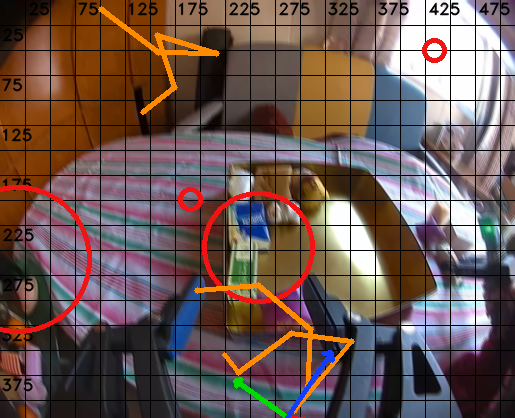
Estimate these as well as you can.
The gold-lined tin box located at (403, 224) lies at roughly 25.4cm from the camera.
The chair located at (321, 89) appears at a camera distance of 75.6cm.
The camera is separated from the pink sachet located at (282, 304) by 18.8cm.
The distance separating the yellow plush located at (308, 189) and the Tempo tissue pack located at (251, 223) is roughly 10.5cm.
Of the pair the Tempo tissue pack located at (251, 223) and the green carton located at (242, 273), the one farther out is the Tempo tissue pack.
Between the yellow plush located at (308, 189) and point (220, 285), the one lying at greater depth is the yellow plush located at (308, 189).
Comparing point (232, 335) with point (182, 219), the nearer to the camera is point (232, 335).
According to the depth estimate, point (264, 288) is 24.0cm from the camera.
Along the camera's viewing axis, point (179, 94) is 109.9cm out.
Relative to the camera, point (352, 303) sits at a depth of 22.2cm.
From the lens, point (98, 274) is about 23.1cm away.
